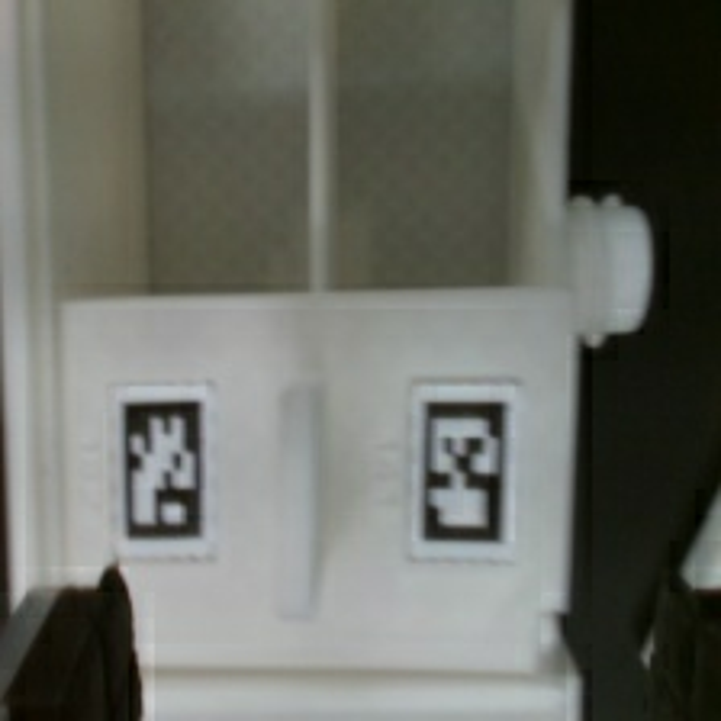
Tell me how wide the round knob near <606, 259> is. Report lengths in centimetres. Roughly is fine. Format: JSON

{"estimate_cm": 2}

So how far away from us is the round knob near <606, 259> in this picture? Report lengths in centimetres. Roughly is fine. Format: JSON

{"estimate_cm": 14}

